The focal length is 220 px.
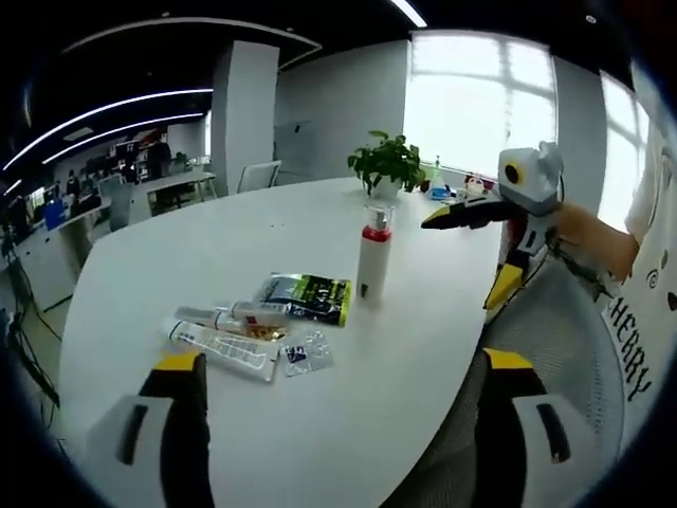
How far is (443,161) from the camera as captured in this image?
2.175 meters

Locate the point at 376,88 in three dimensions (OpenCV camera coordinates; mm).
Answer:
(401, -2061, 2224)

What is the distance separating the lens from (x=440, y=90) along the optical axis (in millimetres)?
1852

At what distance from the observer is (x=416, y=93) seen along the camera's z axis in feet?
6.678

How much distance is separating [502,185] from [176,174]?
3.761 metres

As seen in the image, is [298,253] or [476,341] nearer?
[476,341]

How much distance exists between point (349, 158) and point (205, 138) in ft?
18.254

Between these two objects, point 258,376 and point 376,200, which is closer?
point 258,376

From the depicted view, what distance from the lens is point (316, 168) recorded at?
318.6 cm

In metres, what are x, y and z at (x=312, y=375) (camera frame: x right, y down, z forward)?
(-0.038, 0.147, 0.243)

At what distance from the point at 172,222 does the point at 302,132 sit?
301.3cm

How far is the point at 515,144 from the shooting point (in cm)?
158.4

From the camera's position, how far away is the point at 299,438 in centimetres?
16.7

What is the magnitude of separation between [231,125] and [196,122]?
366.0 cm

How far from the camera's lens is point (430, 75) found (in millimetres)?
1834

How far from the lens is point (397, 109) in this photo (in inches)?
86.51

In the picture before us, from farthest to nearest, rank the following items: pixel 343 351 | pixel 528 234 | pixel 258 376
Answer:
pixel 343 351 → pixel 258 376 → pixel 528 234
